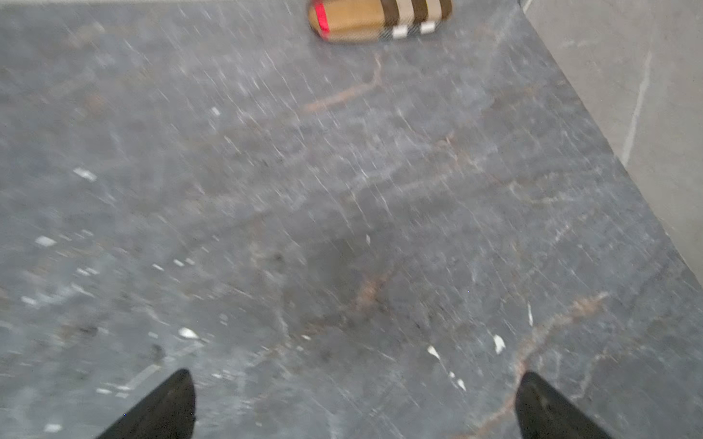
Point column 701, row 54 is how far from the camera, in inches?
roughly 10.9 inches
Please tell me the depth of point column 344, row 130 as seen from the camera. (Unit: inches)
roughly 11.6 inches
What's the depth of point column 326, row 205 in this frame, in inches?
roughly 10.4 inches
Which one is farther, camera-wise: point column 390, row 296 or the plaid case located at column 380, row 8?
the plaid case located at column 380, row 8
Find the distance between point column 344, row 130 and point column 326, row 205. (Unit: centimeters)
roughly 7.5 centimeters
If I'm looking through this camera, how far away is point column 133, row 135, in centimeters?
roughly 27.5 centimeters
